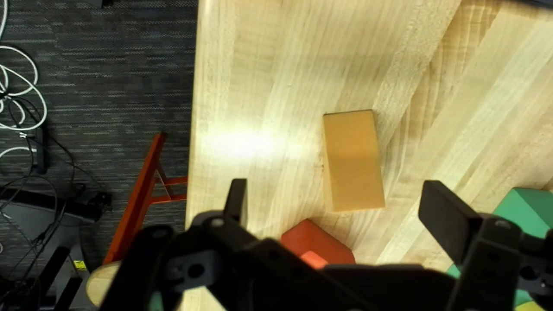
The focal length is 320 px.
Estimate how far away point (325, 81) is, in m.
0.226
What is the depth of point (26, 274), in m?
1.469
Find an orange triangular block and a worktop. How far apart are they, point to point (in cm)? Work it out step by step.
Orange triangular block: at (356, 163), depth ≈ 23.2 cm
Worktop: at (277, 65), depth ≈ 22.0 cm
Difference across the image ≈ 9.0 cm
Depth difference = 23.2 - 22.0 = 1.2 cm
Straight-line distance = √(difference across the image² + depth difference²) = √(9.0² + 1.2²) = 9.1 cm
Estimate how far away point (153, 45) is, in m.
1.115
